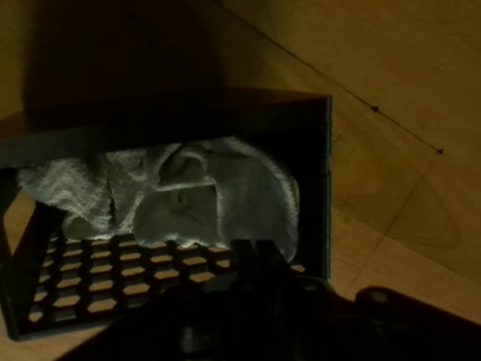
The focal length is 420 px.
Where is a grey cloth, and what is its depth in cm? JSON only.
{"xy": [254, 199], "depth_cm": 19.2}
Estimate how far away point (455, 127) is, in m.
0.320
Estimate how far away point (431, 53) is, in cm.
29.8
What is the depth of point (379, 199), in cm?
32.8
